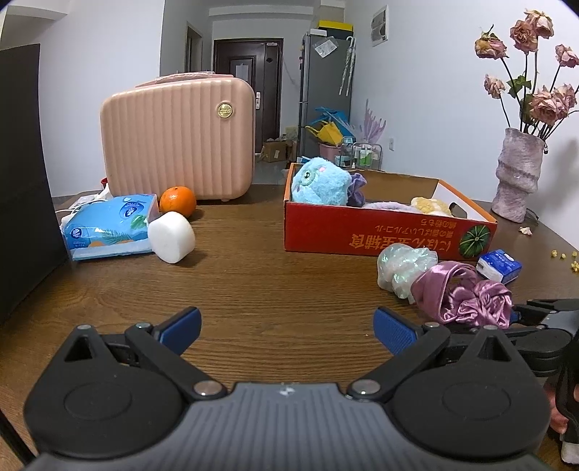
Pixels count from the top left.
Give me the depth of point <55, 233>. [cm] 28.2 centimetres
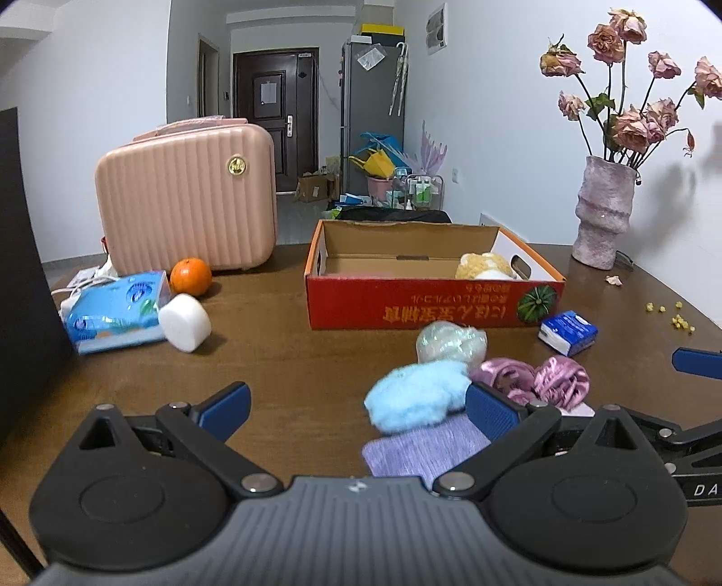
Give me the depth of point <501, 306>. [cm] 38.9 centimetres
